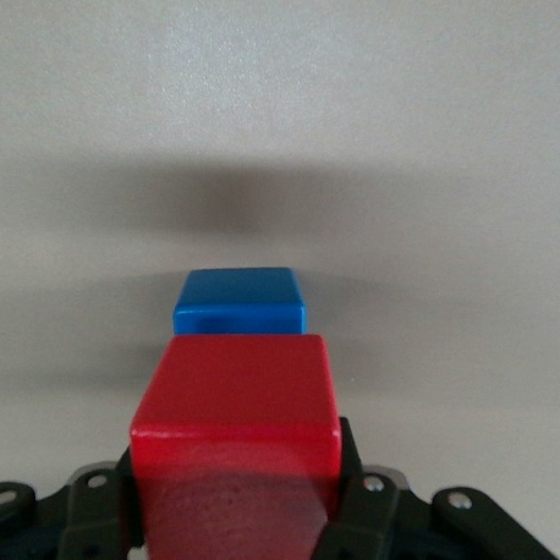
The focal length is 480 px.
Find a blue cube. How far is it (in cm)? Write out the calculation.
Position in the image: (239, 301)
Opposite edges: (177, 301), (303, 300)
Apparent size = √((303 - 177)² + (301 - 300)²) = 126 px
Actual size ≈ 4.8 cm
Distance = focal length · actual size / apparent size = 480 · 4.8 / 126 = 18.3 cm
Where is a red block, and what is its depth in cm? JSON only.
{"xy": [234, 428], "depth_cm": 11.1}
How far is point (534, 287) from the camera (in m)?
0.233
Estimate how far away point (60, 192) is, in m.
0.205
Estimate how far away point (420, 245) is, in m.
0.223
